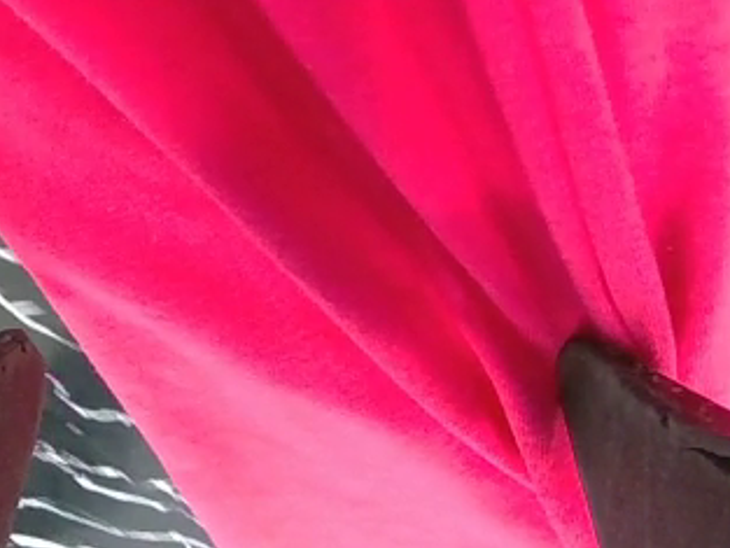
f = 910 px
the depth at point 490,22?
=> 11.1 centimeters
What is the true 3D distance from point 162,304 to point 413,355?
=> 4.2 centimeters
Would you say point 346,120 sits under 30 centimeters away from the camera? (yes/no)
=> yes
